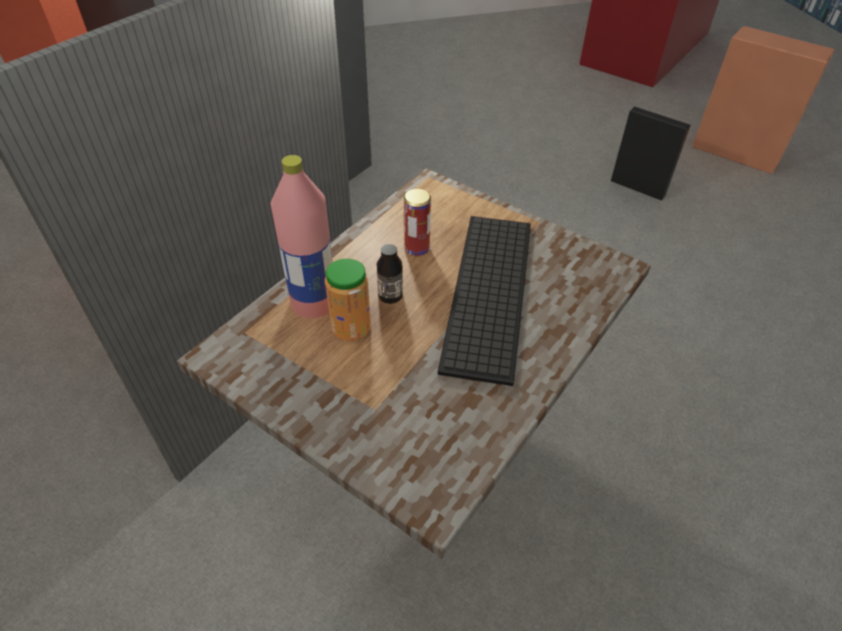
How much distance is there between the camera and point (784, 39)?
2.531 m

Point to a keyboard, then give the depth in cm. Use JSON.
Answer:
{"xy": [487, 303], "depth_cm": 119.2}

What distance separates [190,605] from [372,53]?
2.946 meters

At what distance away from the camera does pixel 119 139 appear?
112.9cm

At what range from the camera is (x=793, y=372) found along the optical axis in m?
2.014

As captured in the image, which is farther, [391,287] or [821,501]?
[821,501]

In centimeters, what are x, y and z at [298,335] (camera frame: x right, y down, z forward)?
(-22.1, 3.6, 115.1)

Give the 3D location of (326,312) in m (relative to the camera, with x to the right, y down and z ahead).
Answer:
(-0.175, -0.005, 1.184)

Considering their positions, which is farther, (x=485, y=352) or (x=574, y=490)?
(x=574, y=490)

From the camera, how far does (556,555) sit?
160.4cm

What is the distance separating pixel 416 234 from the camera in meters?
1.254

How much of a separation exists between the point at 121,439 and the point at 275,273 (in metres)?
0.684

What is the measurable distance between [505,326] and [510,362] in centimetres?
8.6

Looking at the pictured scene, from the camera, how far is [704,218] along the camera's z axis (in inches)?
100.23

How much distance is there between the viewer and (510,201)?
260.9 cm

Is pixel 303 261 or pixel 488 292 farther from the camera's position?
pixel 488 292

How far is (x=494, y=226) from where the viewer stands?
1.344m

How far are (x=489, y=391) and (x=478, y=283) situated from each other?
0.246 m

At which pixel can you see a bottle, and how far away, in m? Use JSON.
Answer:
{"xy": [303, 239], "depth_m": 1.043}
